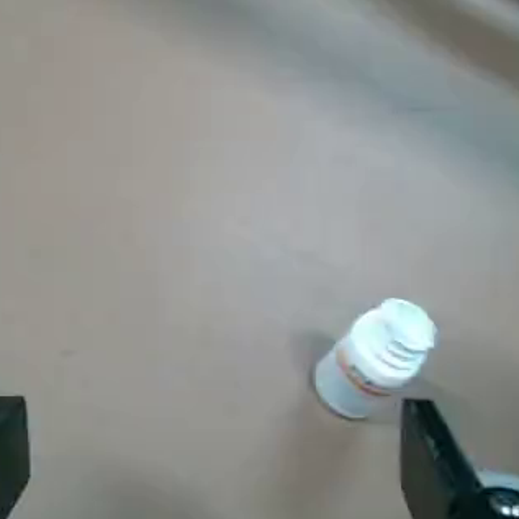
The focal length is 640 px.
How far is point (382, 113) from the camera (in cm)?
51.9
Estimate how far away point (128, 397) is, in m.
0.26
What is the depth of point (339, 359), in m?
0.28
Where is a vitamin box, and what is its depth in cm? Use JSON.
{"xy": [377, 359], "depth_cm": 26.9}
